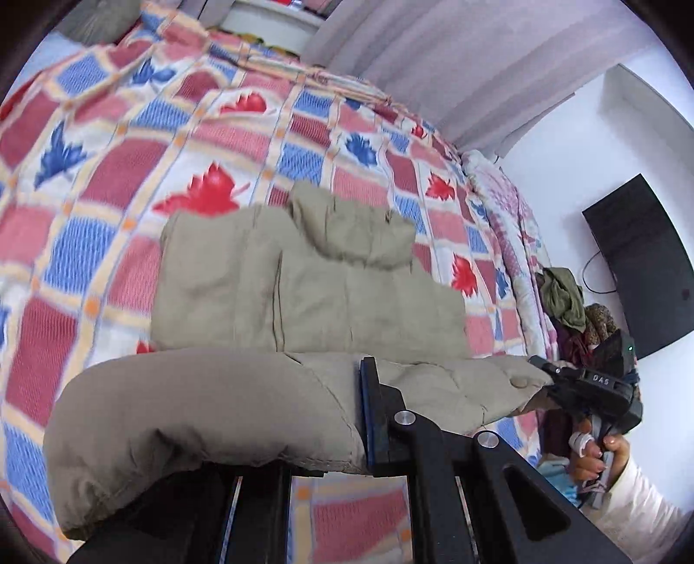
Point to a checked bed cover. <217, 130>
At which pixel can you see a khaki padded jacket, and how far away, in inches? <303, 282>, 13.7 inches
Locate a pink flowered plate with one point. Pink flowered plate not visible.
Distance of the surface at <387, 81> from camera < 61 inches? Yes.
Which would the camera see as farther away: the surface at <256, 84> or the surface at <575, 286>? surface at <575, 286>
